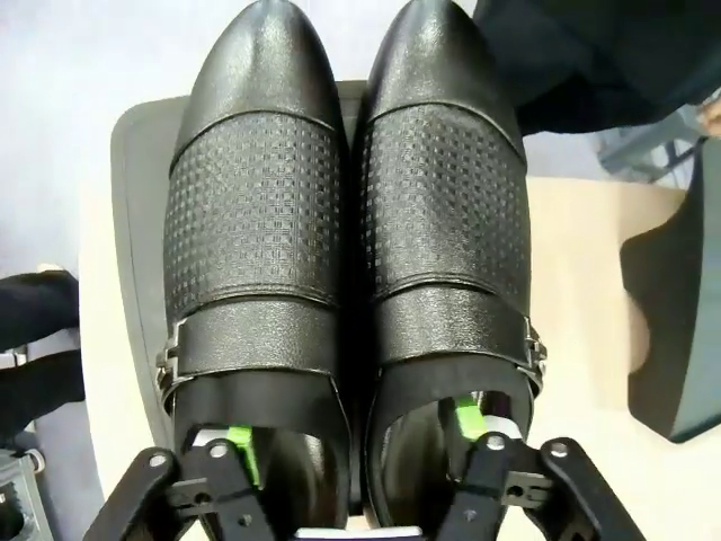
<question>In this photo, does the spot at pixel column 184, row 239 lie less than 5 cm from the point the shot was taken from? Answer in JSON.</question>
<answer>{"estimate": false}</answer>
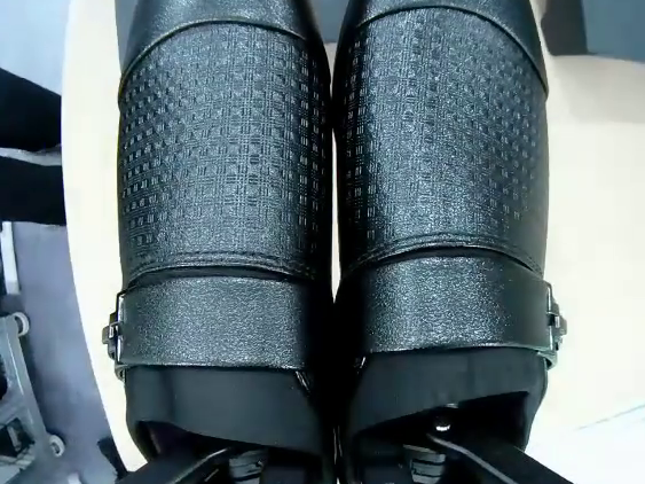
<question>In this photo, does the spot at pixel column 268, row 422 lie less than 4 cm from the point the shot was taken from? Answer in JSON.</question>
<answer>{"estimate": false}</answer>
